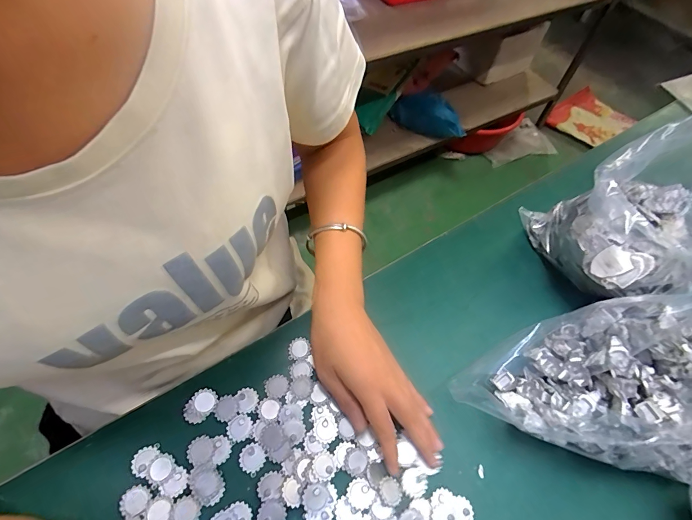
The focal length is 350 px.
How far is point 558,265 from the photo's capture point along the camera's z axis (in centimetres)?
39.9

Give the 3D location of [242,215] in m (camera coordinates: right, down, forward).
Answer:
(-0.064, -0.028, 0.221)

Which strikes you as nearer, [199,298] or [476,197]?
[199,298]

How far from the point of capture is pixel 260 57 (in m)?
0.210

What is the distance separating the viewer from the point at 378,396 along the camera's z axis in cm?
28.5

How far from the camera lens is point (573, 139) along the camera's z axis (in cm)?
160.0

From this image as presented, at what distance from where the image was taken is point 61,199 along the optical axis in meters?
0.168

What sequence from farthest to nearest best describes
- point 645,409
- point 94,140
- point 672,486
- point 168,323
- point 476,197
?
point 476,197
point 672,486
point 645,409
point 168,323
point 94,140

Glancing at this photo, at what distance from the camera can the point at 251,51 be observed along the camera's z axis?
8.05 inches

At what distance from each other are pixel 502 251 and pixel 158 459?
16.23 inches

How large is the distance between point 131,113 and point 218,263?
0.090 m

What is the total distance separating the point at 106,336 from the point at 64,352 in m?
0.019

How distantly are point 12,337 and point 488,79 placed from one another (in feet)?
5.759

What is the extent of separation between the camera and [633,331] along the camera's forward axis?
28.4 centimetres

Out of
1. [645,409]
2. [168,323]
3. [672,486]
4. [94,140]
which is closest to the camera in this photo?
[94,140]

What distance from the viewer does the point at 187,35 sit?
6.84 inches

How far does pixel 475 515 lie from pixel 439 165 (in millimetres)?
1444

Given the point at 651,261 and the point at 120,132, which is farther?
the point at 651,261

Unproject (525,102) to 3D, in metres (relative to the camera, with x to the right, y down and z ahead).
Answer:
(0.765, -0.669, 1.511)

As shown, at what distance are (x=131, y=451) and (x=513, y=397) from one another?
12.73 inches

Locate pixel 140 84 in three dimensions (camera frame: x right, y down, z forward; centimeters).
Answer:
(-9.7, -8.2, 16.6)

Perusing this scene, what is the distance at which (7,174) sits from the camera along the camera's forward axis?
146mm

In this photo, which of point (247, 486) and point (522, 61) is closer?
point (247, 486)
